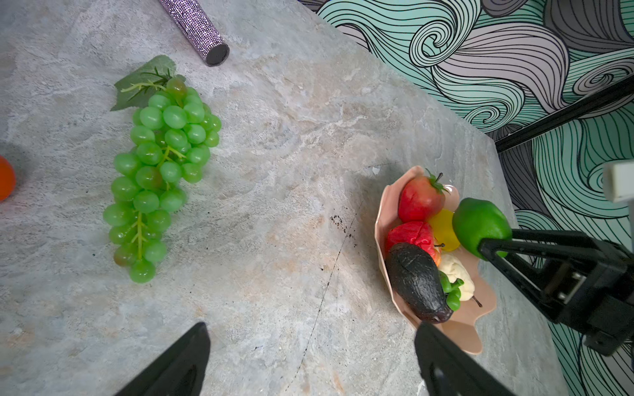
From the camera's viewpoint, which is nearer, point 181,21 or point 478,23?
point 181,21

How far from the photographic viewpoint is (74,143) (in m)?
0.21

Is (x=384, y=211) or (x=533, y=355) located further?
(x=533, y=355)

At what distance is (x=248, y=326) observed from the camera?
0.761ft

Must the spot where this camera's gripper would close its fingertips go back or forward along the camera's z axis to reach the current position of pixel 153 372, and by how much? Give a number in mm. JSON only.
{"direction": "back", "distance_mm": 29}

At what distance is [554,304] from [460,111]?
667mm

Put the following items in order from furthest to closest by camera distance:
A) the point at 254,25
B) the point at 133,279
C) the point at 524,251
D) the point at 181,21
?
the point at 254,25
the point at 181,21
the point at 524,251
the point at 133,279

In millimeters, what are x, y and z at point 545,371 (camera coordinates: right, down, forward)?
(509, 341, 483)

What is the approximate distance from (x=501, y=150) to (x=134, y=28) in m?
1.03

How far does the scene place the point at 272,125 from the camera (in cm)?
32.6

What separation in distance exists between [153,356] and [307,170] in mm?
255

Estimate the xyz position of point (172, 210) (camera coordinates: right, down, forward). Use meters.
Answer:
(-0.130, 0.006, 0.207)

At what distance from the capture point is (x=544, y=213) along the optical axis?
2.169 ft

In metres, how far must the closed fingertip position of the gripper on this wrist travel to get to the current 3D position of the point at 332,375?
0.22

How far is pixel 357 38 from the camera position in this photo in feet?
1.75

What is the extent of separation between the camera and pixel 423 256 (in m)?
0.26

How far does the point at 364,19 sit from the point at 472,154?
0.46 metres

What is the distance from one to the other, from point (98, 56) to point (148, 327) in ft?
0.89

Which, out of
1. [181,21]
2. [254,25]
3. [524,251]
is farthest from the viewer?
[254,25]

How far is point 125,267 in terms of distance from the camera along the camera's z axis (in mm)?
198

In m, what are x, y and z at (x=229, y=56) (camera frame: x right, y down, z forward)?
(-0.122, -0.201, 0.325)

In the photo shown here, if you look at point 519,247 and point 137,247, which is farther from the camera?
point 519,247

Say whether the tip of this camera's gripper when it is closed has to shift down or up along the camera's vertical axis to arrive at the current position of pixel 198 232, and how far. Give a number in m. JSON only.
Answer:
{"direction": "up", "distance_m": 0.022}

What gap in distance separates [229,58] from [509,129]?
0.90m

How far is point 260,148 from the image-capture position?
30.4 centimetres

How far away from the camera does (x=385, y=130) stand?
464mm

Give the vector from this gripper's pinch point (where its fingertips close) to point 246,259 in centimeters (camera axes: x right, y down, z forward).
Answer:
(-7.4, 0.9, 15.7)
